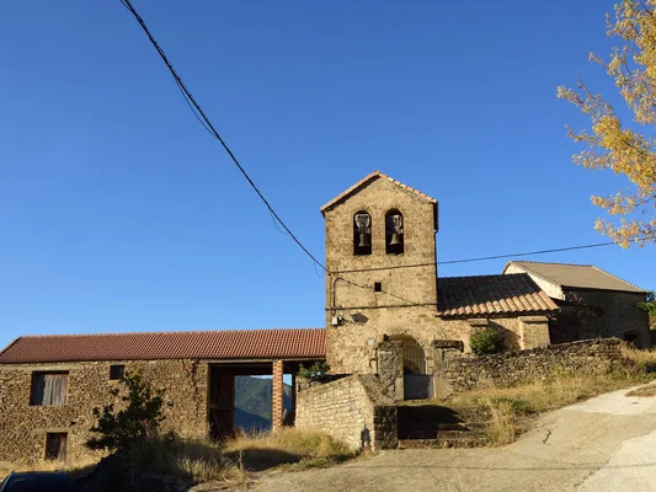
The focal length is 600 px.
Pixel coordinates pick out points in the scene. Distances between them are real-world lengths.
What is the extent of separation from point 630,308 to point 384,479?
2361cm

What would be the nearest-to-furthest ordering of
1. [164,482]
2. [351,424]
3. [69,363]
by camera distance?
1. [164,482]
2. [351,424]
3. [69,363]

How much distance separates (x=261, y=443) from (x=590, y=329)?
47.1 ft

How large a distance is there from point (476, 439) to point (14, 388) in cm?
2158

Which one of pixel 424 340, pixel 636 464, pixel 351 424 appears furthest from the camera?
pixel 424 340

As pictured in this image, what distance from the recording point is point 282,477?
1160 cm

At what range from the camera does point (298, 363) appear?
25.8 metres

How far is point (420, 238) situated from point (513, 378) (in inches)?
250

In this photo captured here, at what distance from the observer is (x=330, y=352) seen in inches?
859

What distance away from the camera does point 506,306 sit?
21584 mm

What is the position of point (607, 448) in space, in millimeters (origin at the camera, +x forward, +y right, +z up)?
(10678, 4895, -3548)

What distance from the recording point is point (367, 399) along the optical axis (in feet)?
43.6

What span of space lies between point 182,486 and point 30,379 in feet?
59.4

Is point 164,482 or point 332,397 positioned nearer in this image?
point 164,482

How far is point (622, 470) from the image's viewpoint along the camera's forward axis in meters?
9.31

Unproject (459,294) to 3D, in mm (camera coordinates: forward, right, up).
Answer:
(23314, 5056, -1868)

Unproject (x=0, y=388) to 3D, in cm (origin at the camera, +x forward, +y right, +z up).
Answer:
(2610, -1424, -618)

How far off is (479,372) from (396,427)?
21.6 feet

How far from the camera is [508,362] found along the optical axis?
18524mm

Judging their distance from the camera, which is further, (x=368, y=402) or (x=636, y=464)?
(x=368, y=402)

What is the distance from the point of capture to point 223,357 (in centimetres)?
2526

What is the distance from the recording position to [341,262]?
2265cm

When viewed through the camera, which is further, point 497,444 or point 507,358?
point 507,358
